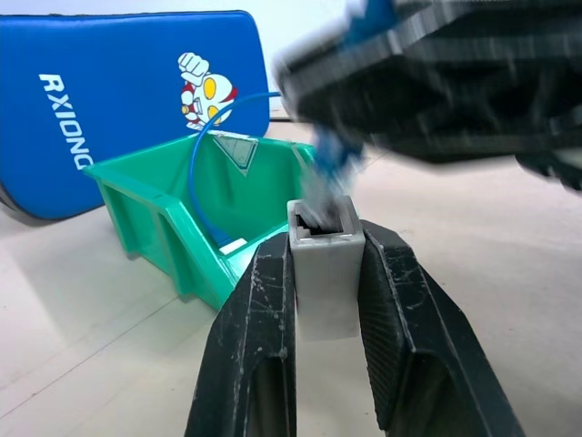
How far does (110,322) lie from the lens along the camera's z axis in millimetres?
217

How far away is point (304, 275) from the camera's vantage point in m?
0.08

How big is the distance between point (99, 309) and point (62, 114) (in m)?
0.20

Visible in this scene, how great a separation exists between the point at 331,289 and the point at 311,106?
0.04 meters

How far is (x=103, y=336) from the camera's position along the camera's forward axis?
207 mm

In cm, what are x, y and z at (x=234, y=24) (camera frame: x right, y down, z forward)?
(-7.1, -24.1, 44.4)

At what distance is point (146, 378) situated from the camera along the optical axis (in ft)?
0.58

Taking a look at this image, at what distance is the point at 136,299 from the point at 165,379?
78 millimetres

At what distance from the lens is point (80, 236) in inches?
12.88

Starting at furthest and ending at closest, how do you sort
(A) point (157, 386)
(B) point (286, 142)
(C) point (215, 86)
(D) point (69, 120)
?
(C) point (215, 86), (D) point (69, 120), (B) point (286, 142), (A) point (157, 386)

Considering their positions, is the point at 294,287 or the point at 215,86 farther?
the point at 215,86

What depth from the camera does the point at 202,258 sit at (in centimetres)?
17.1

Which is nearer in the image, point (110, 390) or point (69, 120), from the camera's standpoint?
point (110, 390)

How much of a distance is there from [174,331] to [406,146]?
7.26 inches

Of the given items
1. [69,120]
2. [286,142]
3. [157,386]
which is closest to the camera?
[157,386]

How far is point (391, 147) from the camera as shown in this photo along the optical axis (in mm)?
62

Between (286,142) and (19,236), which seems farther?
(19,236)

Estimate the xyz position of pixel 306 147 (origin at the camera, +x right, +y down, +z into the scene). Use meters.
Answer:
(0.009, -0.045, 0.232)

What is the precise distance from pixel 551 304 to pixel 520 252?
0.05 metres

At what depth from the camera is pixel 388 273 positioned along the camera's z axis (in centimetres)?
6.8

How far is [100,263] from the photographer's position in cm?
28.2

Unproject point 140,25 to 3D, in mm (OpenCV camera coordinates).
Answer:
(-153, -195, 361)

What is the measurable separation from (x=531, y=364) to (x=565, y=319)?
40 millimetres
